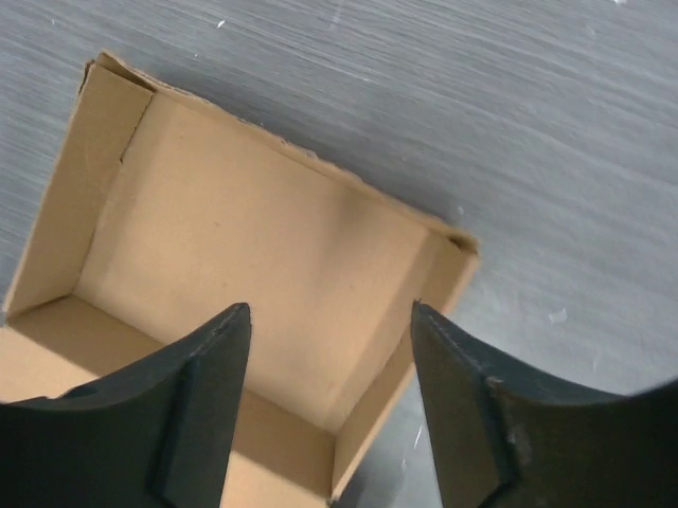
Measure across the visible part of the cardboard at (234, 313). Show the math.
True span ≈ 25.8 cm
Edge pixels: (37, 218), (400, 393)
Span in pixels = sqrt((400 - 37)^2 + (393 - 218)^2) = 403 px
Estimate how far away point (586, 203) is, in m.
0.279
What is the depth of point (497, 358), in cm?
9.2
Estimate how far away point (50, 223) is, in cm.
27.4
